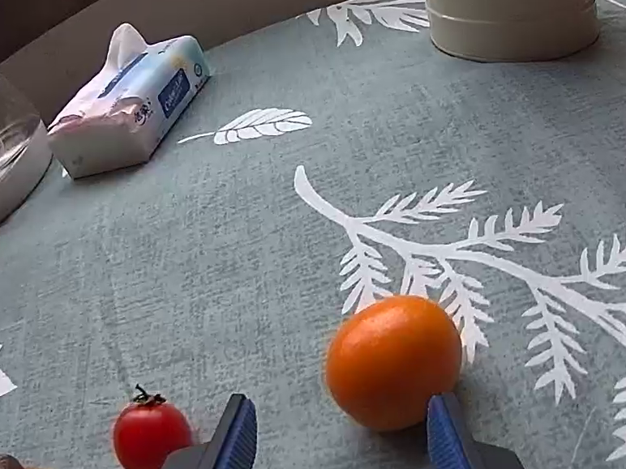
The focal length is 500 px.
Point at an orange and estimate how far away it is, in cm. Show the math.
Pixel: (393, 360)
Opposite edges: (344, 411), (442, 308)
Apparent size = sqrt((442 - 344)^2 + (411 - 308)^2) = 142 px
Actual size ≈ 4.2 cm
Distance = focal length * actual size / apparent size = 500 * 4.2 / 142 = 14.8 cm
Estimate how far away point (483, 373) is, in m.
0.154
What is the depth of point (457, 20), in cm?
28.9
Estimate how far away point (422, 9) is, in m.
0.378
